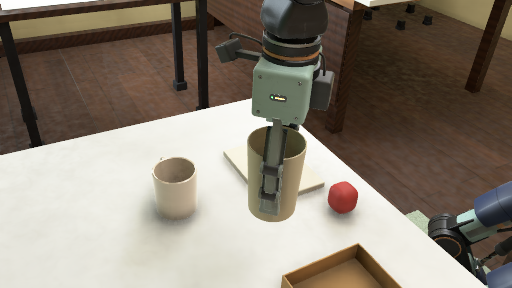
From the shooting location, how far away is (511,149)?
241.1 cm

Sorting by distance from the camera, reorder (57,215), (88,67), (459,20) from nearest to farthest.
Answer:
(57,215), (88,67), (459,20)

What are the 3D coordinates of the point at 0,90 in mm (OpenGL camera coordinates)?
(-1537, 322, -2695)

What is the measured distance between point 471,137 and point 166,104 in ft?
5.725

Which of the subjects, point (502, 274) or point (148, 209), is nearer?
point (148, 209)

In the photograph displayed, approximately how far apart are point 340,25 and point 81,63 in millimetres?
1833

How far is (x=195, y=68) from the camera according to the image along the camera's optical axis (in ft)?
10.067

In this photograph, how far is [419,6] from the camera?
448.3 centimetres

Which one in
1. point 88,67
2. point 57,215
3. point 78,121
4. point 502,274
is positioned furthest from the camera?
point 88,67

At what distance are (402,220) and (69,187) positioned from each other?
0.647 m

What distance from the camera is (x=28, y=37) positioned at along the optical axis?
3156 mm

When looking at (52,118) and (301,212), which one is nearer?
(301,212)

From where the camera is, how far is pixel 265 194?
21.44 inches

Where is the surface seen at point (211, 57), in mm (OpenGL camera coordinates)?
(-321, 624, -3232)

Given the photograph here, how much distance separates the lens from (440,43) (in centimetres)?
366.5

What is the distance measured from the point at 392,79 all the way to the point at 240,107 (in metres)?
2.156

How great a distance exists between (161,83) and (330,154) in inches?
80.53

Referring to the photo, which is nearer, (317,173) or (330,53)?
(317,173)

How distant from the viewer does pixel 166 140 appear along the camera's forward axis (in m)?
1.031

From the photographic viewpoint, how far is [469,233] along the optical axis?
119.7 cm

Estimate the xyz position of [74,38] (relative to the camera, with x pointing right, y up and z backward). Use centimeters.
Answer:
(-131.5, 76.4, -324.7)

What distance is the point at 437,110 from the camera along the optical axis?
273.1cm

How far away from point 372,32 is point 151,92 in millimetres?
2040
